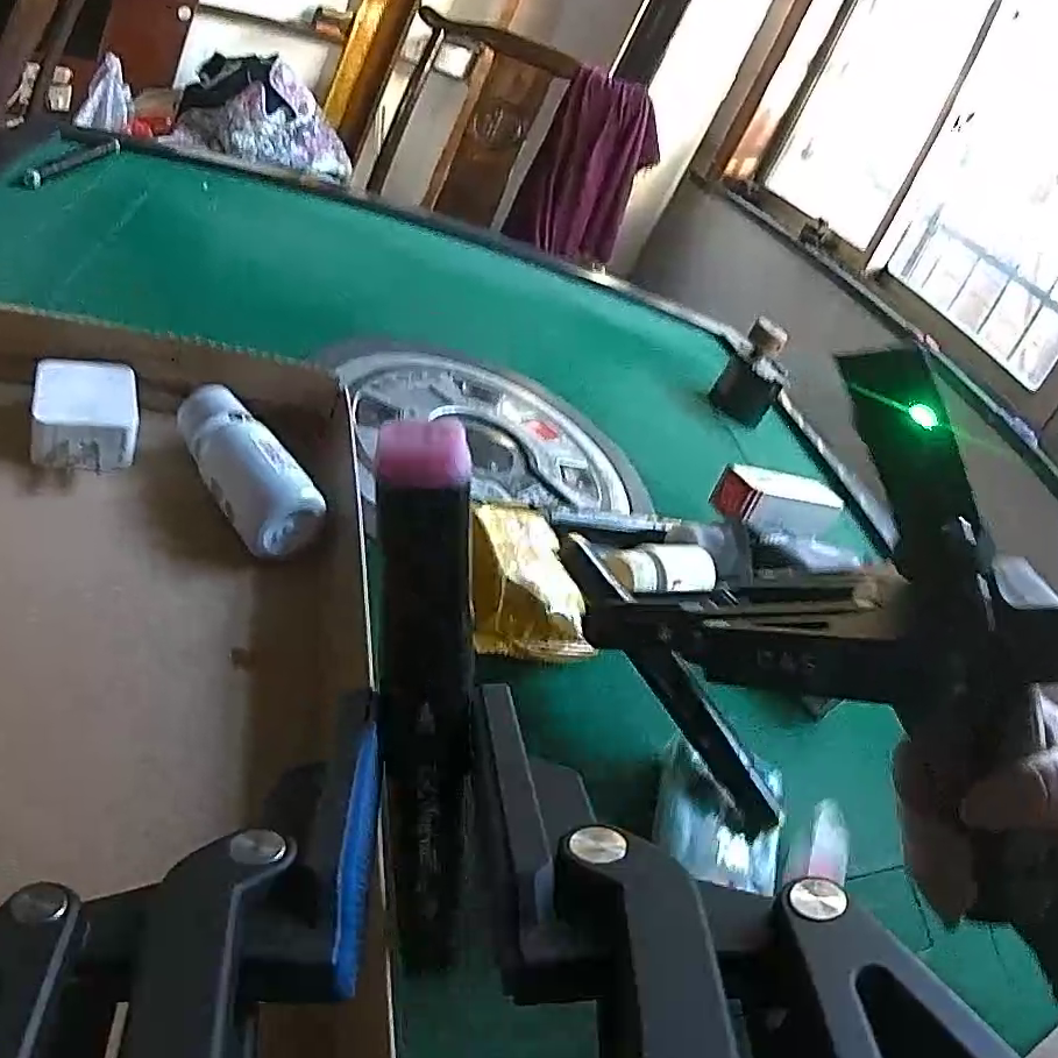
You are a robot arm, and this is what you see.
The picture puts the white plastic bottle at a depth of two hundred sixty-five millimetres.
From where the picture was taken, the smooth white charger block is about two hundred sixty-four millimetres away.
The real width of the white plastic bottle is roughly thirty-five millimetres.
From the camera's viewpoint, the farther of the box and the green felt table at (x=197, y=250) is the green felt table.
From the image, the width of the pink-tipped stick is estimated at fourteen millimetres.
